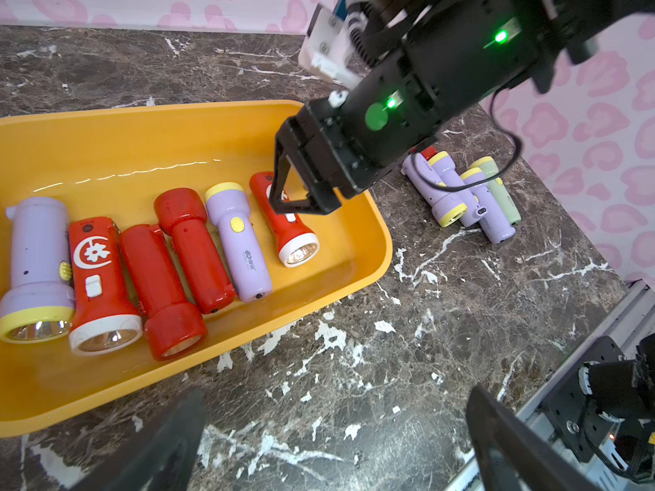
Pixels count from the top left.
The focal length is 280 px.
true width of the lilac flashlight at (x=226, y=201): 3 centimeters
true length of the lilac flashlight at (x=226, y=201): 12 centimeters
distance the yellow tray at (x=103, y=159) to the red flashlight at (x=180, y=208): 11 centimeters
